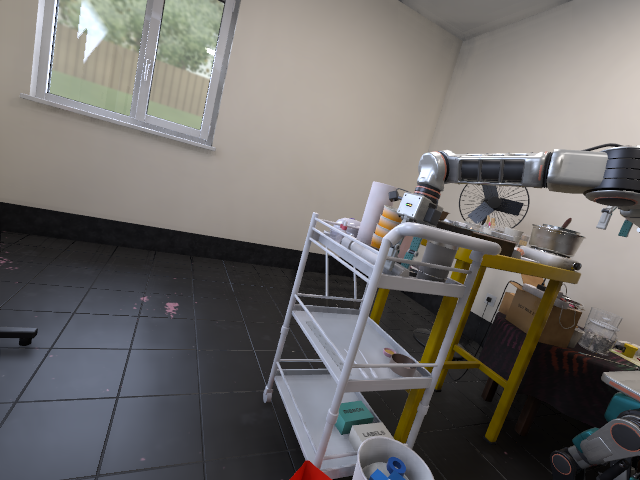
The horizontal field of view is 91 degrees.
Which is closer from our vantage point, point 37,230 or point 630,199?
point 630,199

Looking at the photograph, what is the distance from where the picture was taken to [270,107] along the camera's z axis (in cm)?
262.4

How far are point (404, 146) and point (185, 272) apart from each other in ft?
7.825

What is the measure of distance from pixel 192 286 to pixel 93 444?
1255 mm

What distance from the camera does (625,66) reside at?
6.307 ft

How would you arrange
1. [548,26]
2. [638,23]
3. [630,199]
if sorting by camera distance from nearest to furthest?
[630,199] → [638,23] → [548,26]

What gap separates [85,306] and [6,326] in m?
0.303

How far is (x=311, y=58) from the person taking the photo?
2646 mm

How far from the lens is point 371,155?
10.185ft

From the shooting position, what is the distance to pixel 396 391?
1553 mm

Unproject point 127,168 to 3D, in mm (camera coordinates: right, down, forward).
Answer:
(-1438, -534, 2351)

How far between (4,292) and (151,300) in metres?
0.620

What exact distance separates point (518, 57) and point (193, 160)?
2.771 meters

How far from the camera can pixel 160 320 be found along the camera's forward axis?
1.609 metres

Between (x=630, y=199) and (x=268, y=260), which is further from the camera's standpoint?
(x=268, y=260)

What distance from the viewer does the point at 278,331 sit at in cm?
182.2

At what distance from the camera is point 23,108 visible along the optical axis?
2044 mm

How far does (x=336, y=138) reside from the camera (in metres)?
2.918

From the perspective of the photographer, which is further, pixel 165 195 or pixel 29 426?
pixel 165 195

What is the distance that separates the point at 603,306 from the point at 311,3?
9.665 feet

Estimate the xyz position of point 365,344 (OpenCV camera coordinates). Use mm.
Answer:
(154, 354, 1065)

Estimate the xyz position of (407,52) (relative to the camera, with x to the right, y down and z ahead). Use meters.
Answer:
(0.823, -1.764, 2.962)

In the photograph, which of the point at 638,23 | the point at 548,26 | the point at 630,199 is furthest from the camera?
the point at 548,26
